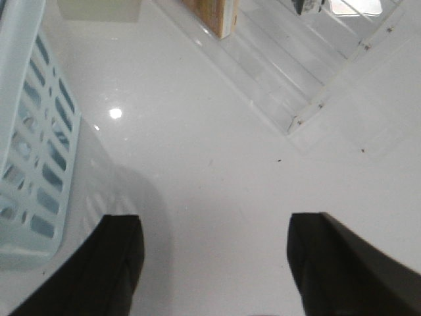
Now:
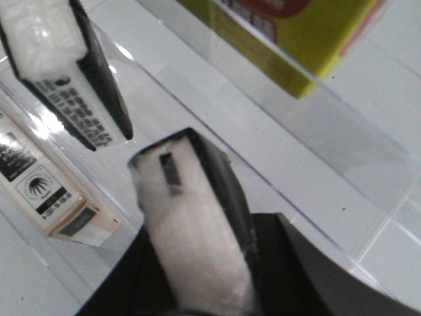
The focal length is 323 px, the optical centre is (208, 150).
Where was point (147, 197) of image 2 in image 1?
out of view
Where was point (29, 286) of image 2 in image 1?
[180, 57]
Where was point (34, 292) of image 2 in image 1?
[182, 60]
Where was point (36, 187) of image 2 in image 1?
out of view
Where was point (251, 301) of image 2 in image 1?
out of view
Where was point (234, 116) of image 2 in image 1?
out of view
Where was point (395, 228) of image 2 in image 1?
[397, 54]
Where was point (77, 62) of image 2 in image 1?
out of view
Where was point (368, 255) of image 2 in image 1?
[378, 65]
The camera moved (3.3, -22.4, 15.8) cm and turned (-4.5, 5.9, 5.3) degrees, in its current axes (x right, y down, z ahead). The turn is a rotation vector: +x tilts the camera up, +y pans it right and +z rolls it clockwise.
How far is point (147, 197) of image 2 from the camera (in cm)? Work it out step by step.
Match in image 1: out of view, so can't triangulate
Depth ≈ 9.0 cm
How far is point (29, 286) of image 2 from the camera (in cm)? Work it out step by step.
Match in image 1: (180, 57)
Lens distortion: small
Without the rotation = (180, 57) rotated by (4.5, -5.9, -5.3) degrees = (135, 32)
Parallax in y = 32 − 286 = -254 px
Pixels from centre = 32 − 150 = -118 px
Depth = (focal length × move down − pixels from centre × move ahead) ÷ parallax = (323 × (-22.4) − (-118) × 15.8) ÷ (-254) = (-7235.2 − (-1864.4)) ÷ (-254) = -5370.8 ÷ (-254) = 21.1 cm
